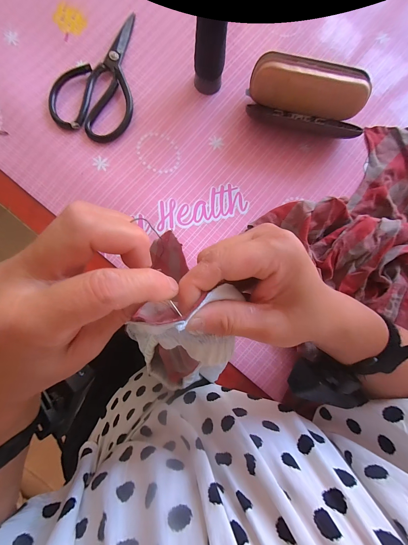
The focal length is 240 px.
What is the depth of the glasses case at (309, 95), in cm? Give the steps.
Opposite edges: (249, 82), (364, 107)
Physical size across the line of sight ≈ 16.2 cm
Apparent size = √((364 − 249)² + (107 − 82)²) = 118 px
Distance from the camera = focal length × physical size / apparent size = 240 × 16.2 / 118 = 32.9 cm
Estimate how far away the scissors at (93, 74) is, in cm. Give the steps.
Opposite edges: (48, 101), (134, 25)
Physical size across the line of sight ≈ 16.0 cm
Apparent size = √((134 − 48)² + (101 − 25)²) = 115 px
Distance from the camera = focal length × physical size / apparent size = 240 × 16.0 / 115 = 33.4 cm
